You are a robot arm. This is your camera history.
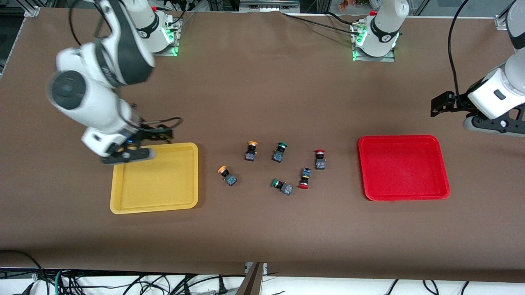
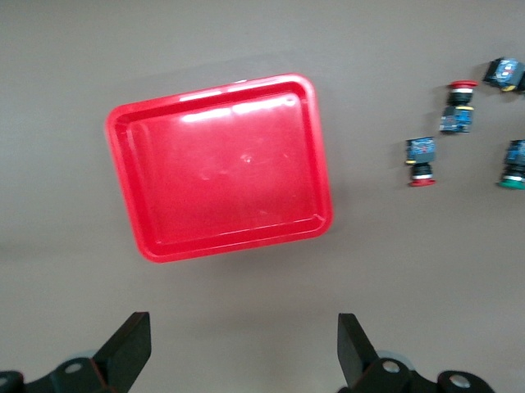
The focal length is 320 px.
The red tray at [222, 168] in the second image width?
Around 0.334 metres
